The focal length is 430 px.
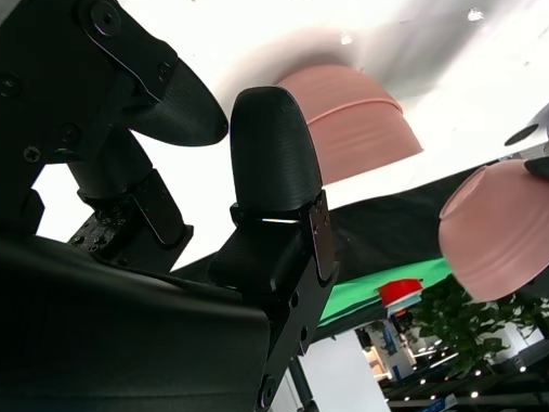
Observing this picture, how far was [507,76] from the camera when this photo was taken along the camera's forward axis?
1.606 ft

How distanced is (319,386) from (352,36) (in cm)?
175.2

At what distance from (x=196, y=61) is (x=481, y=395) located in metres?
5.711

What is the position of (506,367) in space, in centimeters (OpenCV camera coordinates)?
(269.6, 187.3, 489.2)

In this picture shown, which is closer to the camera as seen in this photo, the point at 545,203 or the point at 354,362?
the point at 545,203

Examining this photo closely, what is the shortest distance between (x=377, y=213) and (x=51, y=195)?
2.390 ft

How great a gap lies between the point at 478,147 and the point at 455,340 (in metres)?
3.591

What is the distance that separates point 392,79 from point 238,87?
0.161 metres

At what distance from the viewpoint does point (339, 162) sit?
283mm

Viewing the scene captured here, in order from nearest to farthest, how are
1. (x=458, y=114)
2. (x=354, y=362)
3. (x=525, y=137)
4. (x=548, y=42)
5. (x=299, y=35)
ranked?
(x=299, y=35)
(x=548, y=42)
(x=458, y=114)
(x=525, y=137)
(x=354, y=362)

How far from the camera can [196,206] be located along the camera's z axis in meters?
0.458

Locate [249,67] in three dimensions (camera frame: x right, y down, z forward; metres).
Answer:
(-0.017, -0.095, 0.293)

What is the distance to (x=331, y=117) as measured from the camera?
28.8cm

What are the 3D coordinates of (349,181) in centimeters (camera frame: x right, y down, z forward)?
(10.4, -3.4, 59.5)

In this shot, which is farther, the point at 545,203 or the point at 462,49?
the point at 462,49

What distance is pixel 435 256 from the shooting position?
932 millimetres

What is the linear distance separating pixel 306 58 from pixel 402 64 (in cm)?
11.1

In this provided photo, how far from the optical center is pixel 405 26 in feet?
1.061

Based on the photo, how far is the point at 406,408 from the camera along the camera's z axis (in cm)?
514.7

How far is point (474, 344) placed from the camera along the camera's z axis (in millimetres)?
3741

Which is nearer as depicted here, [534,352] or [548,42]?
[548,42]

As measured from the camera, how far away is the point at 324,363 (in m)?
1.848

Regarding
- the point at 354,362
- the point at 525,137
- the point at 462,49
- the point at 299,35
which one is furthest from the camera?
the point at 354,362
